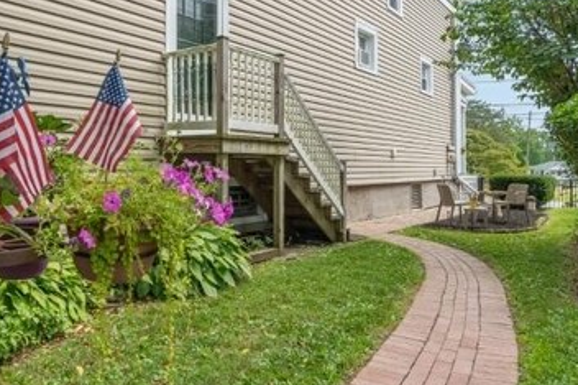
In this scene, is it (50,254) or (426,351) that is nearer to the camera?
(50,254)

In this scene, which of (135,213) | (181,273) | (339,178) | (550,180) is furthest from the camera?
(550,180)

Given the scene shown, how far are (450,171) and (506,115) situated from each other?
1516 inches

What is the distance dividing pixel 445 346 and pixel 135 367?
2306mm

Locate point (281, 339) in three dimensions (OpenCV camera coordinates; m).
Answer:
(-0.07, 1.07, 3.94)

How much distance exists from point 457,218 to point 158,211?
1165 centimetres

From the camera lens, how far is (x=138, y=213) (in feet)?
6.54

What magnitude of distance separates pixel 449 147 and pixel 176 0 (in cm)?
1291

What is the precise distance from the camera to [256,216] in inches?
338

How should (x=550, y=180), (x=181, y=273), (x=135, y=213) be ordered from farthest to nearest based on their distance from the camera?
(x=550, y=180), (x=181, y=273), (x=135, y=213)

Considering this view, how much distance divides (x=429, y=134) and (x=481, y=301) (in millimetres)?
11056

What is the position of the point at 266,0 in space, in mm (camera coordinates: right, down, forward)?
(-380, -3197, 8326)

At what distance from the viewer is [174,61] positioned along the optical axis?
6.43 meters

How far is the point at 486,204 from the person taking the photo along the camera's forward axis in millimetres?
12842

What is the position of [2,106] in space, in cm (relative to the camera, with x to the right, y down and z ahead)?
(-85, -25, 144)

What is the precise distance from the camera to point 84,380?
3125 mm

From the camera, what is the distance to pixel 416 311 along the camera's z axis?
498 centimetres

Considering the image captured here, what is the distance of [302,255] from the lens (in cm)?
734

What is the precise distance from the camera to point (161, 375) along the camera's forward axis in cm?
322

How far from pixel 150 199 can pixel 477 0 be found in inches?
340

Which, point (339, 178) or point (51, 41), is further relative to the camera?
point (339, 178)

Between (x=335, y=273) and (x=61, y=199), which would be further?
(x=335, y=273)

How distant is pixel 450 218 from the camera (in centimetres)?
1239
